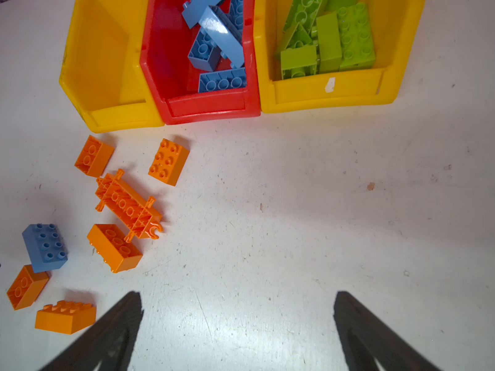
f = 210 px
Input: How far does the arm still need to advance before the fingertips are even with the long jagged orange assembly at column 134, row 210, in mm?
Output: Approx. 156 millimetres.
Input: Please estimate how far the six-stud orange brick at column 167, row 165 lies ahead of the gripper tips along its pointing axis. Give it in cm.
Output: About 17.7 centimetres along the axis.
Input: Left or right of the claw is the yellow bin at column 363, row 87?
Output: The answer is right.
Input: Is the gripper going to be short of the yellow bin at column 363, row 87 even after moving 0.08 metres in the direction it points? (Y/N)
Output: Y
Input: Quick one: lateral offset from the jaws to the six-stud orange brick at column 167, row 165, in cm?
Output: Approximately 8.0 centimetres to the left.
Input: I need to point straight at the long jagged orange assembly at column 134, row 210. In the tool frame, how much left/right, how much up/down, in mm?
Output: Move the gripper 121 millimetres to the left and 55 millimetres down.
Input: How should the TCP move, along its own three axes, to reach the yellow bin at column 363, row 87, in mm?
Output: The fingertips will meet the yellow bin at column 363, row 87 after a gripper-frame move of 116 millimetres to the right, 78 millimetres up and 138 millimetres forward.
